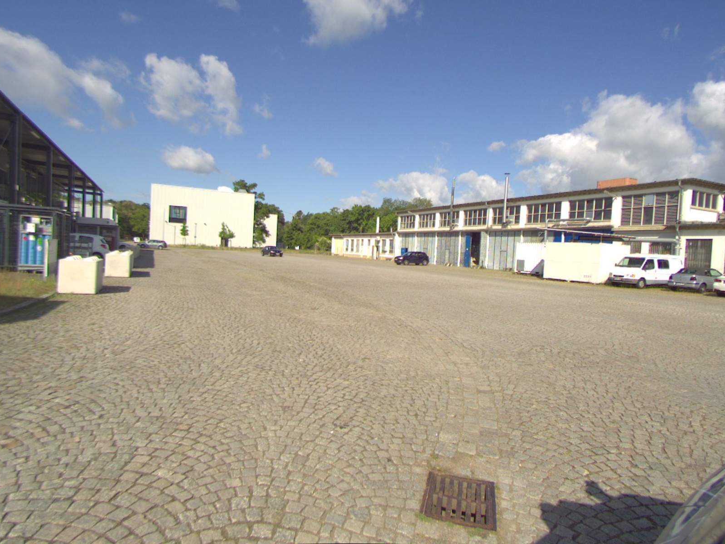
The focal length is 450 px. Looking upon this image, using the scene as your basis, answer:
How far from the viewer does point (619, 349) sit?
724cm

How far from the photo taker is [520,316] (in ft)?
35.6

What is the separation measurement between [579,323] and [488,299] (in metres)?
4.63

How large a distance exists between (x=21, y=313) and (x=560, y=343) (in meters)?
9.36

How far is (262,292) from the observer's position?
14.7 metres

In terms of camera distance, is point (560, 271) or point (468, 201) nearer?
point (560, 271)

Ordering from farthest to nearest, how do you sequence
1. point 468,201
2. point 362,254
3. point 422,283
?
point 362,254 > point 468,201 > point 422,283

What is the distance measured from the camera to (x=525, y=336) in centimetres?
839

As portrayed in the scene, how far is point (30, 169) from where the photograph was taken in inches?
1262

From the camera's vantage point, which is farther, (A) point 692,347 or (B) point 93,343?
(A) point 692,347

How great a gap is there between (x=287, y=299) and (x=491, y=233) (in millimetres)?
40915

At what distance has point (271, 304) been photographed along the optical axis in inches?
461

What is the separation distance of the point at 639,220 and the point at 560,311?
28.7m

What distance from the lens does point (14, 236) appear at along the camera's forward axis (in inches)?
640

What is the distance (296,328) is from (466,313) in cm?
487

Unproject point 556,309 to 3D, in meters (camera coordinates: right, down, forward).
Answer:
(5.32, 1.00, 12.52)

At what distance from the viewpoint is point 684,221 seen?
31449mm

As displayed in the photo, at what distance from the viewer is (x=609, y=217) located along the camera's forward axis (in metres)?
38.1

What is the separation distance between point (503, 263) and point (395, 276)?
2571 centimetres

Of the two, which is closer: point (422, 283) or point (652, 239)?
point (422, 283)

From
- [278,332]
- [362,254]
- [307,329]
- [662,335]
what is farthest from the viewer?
[362,254]

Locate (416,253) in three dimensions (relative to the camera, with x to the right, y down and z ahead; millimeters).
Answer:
(6438, -2085, 53668)

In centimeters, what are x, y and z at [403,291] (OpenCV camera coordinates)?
(147, 70, 1650)
